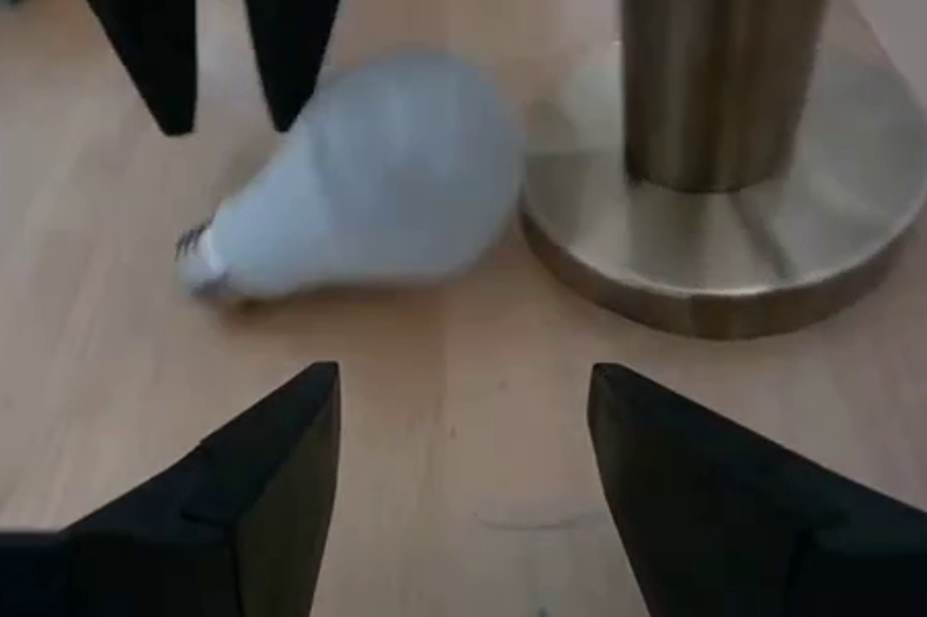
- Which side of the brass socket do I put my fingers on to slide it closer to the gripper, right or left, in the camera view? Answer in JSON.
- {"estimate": "right"}
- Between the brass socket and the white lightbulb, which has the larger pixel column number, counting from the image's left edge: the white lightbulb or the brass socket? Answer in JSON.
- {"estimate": "the brass socket"}
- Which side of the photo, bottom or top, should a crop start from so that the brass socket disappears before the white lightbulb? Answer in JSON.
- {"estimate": "top"}
